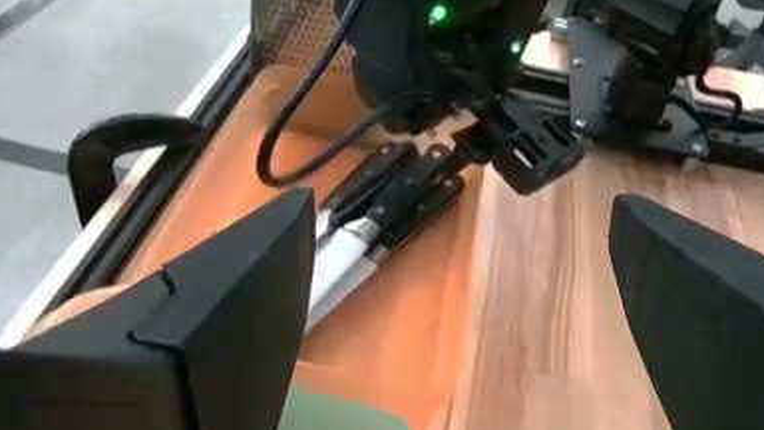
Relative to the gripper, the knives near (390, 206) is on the left.
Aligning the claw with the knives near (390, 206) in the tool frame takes 2.7 centimetres left and 17.1 centimetres down.
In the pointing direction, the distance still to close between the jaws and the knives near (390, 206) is 34.2 centimetres.
